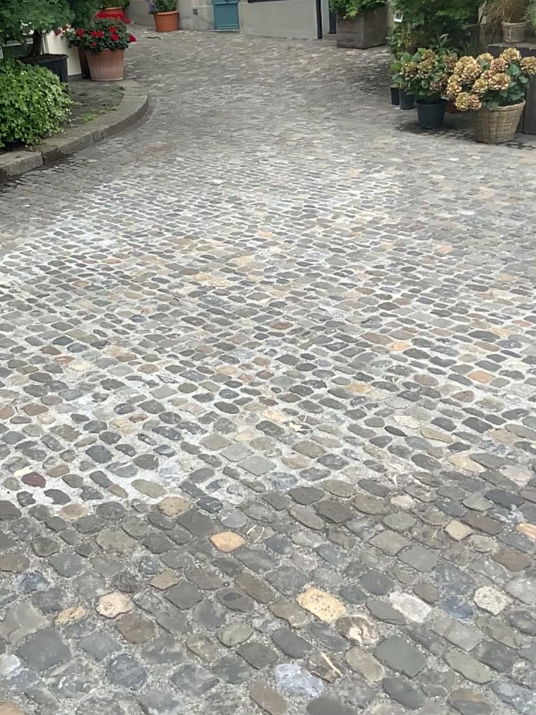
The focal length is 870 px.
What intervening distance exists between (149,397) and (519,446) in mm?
1378

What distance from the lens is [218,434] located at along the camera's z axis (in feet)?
10.1

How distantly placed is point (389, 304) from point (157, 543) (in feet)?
6.84

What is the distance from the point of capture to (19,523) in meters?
2.59

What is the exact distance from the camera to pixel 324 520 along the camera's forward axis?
2.59 m

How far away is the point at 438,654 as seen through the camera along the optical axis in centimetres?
208

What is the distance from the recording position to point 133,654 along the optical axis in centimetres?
209

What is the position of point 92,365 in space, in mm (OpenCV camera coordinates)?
(-742, 33, 3643)

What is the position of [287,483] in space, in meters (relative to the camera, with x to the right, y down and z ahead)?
(0.06, 0.40, 2.78)

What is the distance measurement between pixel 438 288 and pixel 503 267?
1.63 feet

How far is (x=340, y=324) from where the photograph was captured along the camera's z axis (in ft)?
13.0

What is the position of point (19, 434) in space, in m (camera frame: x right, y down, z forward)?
(-0.90, 0.28, 3.10)

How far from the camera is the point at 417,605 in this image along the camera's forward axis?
87.8 inches

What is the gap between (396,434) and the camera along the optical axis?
3035mm

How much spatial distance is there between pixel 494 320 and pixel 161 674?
8.14ft

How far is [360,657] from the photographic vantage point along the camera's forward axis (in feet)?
6.78
